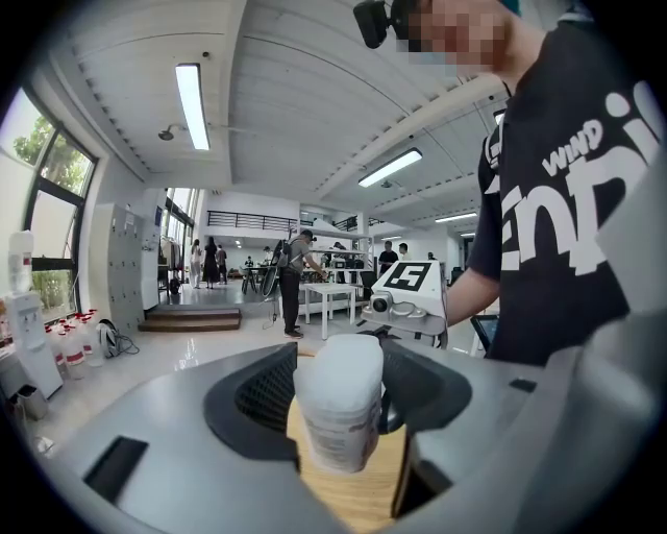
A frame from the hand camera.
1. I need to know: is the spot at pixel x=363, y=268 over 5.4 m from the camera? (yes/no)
no
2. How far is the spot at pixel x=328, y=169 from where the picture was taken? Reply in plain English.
The camera depth at the spot at pixel x=328, y=169 is 2.71 m.
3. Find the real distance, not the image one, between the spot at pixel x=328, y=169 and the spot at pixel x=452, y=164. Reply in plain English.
A string stretched from the spot at pixel x=328, y=169 to the spot at pixel x=452, y=164 would measure 2.29 m.
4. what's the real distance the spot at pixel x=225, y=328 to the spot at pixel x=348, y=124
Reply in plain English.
As the crow flies, the spot at pixel x=225, y=328 to the spot at pixel x=348, y=124 is 3.53 m.
